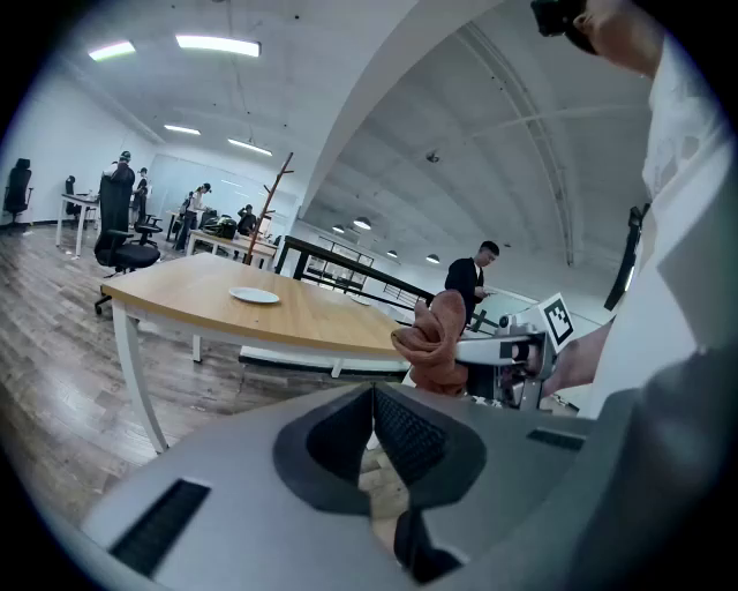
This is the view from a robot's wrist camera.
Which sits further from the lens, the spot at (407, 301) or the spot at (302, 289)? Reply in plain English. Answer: Probably the spot at (407, 301).
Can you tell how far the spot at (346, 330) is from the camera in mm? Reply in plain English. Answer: 615 mm.
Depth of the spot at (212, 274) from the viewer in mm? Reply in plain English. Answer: Roughly 555 mm.
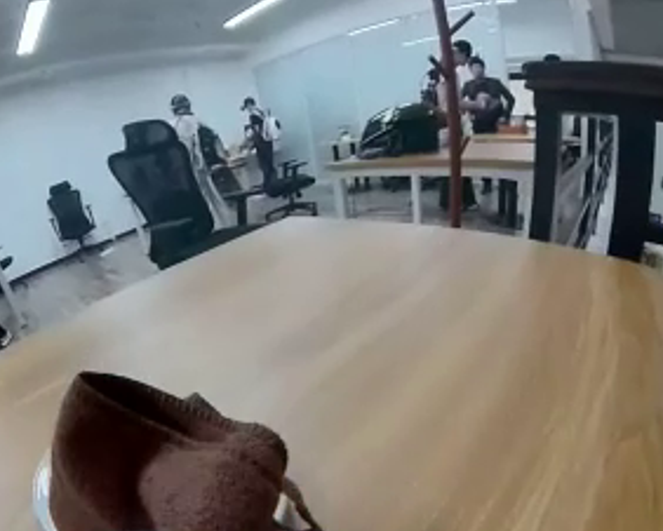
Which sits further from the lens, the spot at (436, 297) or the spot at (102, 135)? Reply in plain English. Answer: Probably the spot at (102, 135).
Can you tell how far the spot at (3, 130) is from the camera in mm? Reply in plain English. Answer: 3412 mm.
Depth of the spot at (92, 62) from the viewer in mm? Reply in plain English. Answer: Roughly 4192 mm.
